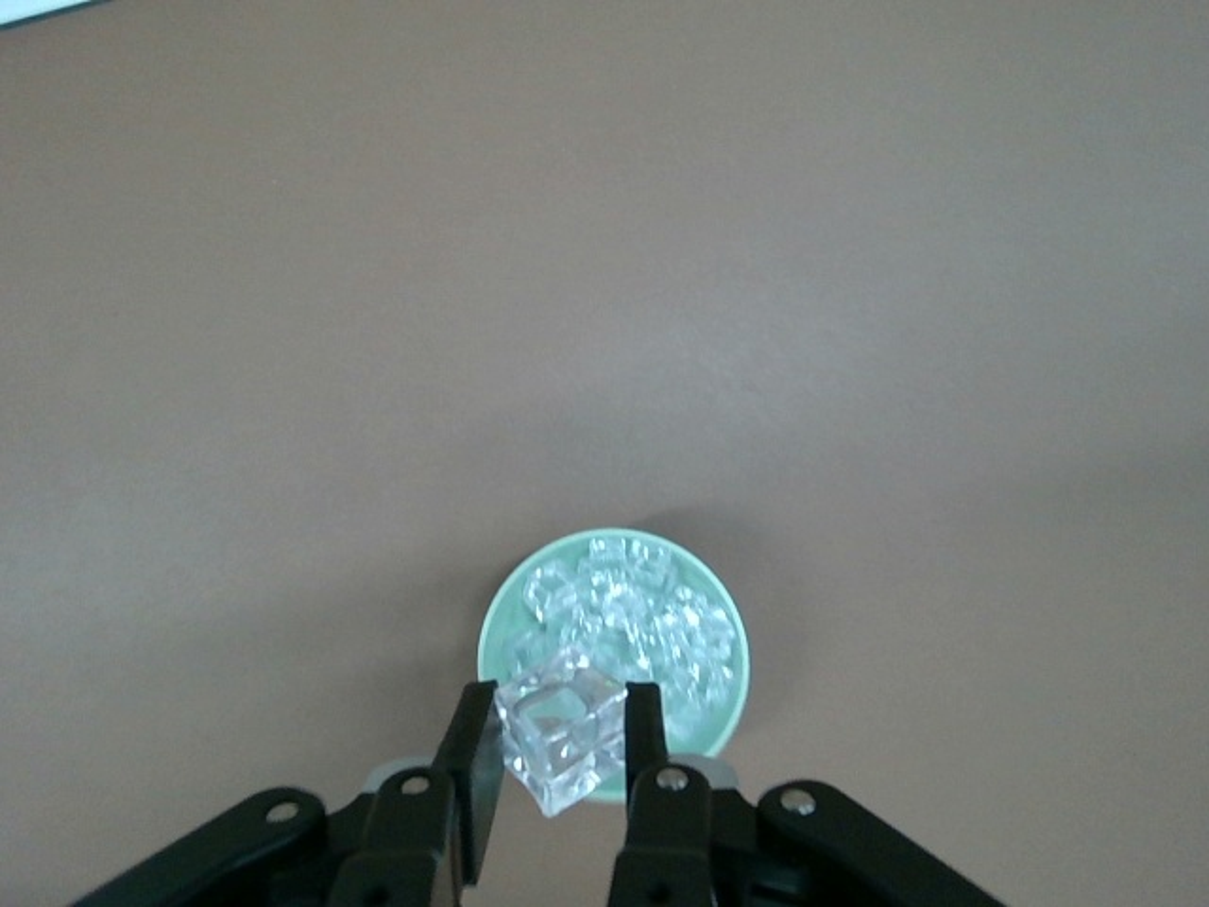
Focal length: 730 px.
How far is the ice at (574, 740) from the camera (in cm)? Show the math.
True span: about 2.9 cm
Edge pixels: (531, 670), (600, 781)
Span in the image = sqrt((600 - 531)^2 + (781 - 670)^2) = 131 px
Distance from the camera = focal length * true span / span in the image = 730 * 2.9 / 131 = 16.2 cm
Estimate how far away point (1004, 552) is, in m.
0.408
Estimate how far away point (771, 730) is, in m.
0.411
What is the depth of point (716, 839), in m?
0.107
